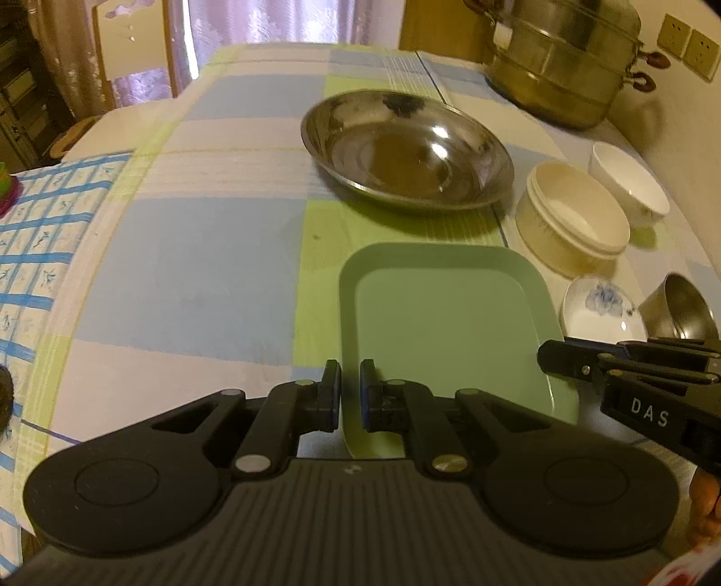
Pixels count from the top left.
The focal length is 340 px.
1. Taking 15 cm as the threshold, is the wide steel dish seen at (405,149) beyond it from the camera? True or false?
True
2. Tell me how far into the scene the flower-pattern saucer seen at (599,310) sits, measured from the camera. In cm, please. A rough figure will do. Number only.
24
3. What's the z-distance of the large brass steamer pot seen at (563,62) from the camera? In cm, please. A rough figure will do. Number only.
35
